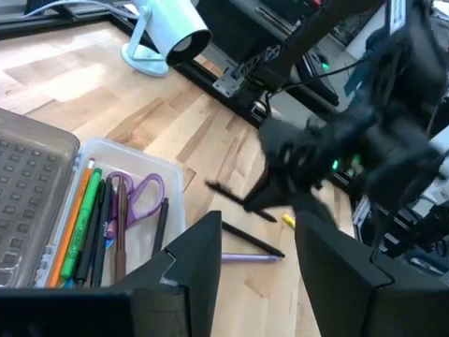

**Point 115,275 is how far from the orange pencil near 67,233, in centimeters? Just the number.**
7

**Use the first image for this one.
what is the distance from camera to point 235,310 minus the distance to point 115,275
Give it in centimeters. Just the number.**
7

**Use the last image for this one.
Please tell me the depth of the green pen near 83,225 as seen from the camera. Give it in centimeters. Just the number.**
33

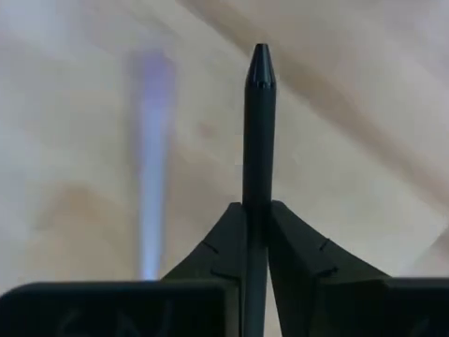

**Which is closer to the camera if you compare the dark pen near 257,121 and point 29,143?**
dark pen near 257,121

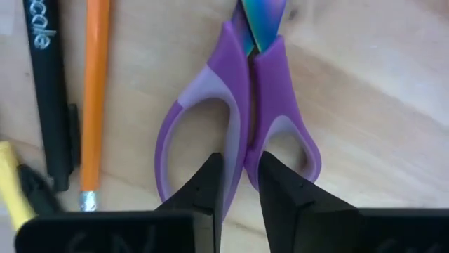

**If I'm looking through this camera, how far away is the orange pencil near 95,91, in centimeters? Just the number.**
8

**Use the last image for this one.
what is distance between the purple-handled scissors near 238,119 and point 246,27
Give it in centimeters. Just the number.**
3

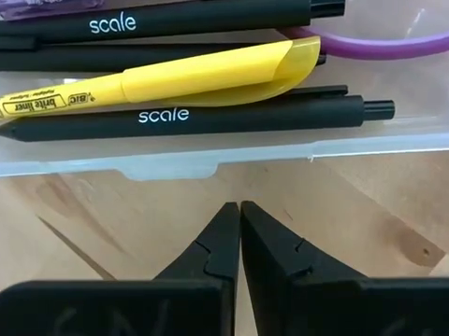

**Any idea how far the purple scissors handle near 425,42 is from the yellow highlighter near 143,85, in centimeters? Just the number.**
9

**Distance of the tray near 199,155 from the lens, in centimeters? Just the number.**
11

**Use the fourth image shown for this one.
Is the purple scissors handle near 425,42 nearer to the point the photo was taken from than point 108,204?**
Yes

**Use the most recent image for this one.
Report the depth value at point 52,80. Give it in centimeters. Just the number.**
11

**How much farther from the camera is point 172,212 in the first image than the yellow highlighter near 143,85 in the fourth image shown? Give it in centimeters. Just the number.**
31

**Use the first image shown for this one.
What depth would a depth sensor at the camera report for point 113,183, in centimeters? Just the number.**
39

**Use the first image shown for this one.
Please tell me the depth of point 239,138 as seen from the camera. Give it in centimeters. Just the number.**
70

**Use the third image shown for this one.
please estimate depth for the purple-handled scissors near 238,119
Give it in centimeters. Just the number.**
9

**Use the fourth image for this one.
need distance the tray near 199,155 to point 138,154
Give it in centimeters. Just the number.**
2

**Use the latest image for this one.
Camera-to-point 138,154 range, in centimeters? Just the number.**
11

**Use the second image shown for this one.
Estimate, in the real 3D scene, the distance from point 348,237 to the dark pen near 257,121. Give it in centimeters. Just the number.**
7

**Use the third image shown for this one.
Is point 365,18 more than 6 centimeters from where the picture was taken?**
Yes

